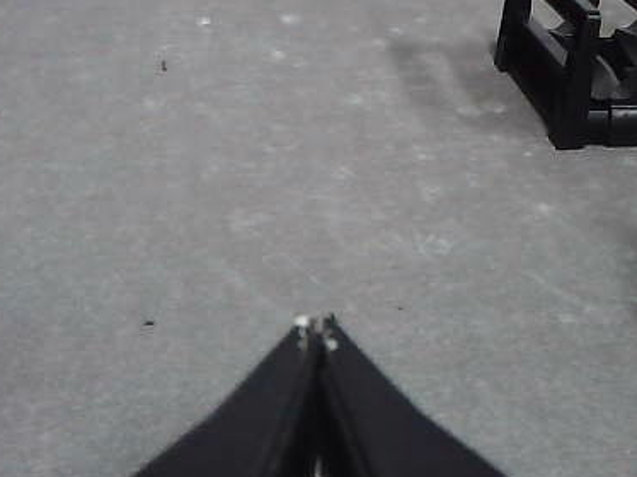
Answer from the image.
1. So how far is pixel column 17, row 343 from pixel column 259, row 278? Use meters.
Around 0.098 meters
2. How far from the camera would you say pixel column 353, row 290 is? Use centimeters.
Around 32.8 centimeters
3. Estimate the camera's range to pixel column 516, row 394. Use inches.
Around 11.2 inches
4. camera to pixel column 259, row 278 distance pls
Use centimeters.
Around 33.1 centimeters
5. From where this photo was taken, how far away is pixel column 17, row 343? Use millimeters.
Around 296 millimeters
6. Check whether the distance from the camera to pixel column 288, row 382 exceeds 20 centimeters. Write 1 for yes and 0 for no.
0
